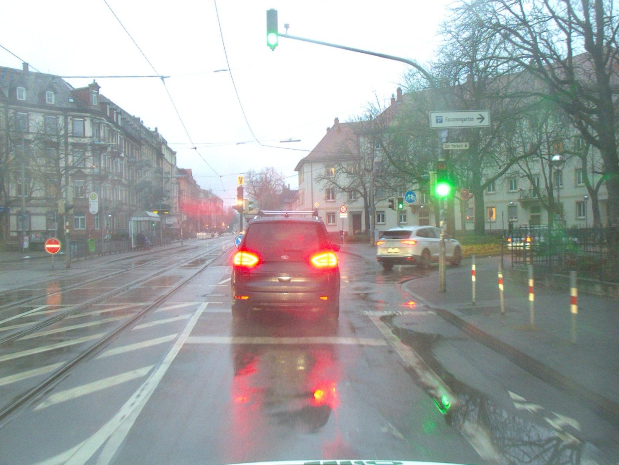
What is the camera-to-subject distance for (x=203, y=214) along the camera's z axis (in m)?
27.8

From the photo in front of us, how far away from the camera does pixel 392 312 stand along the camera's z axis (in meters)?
12.0

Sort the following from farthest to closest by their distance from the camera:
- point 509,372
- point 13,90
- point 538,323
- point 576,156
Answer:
point 13,90 > point 576,156 > point 538,323 > point 509,372

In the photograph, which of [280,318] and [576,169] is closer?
[280,318]

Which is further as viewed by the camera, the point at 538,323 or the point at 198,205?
the point at 198,205

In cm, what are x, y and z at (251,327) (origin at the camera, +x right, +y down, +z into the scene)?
(-89, 140, 971)

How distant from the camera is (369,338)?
919 centimetres

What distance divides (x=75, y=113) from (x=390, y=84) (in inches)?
2751

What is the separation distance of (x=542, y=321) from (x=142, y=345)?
583cm

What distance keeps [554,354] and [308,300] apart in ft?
12.1

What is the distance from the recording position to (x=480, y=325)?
32.5ft

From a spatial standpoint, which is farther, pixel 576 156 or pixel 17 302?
pixel 576 156

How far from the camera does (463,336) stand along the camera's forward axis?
29.6ft

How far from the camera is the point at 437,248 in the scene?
79.7 ft

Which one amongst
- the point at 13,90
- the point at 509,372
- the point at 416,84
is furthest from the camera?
the point at 13,90

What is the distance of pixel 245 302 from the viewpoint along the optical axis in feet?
31.7

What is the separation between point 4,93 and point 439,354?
249ft

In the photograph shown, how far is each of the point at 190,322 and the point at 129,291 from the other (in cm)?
1804

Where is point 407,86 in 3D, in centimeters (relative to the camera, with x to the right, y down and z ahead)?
(240, -340, 1520)

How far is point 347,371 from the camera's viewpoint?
952 cm

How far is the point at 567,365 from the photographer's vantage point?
680 centimetres

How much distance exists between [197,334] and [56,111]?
74.3 m

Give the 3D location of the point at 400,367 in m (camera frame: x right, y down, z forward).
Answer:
(1.05, 1.48, 7.21)
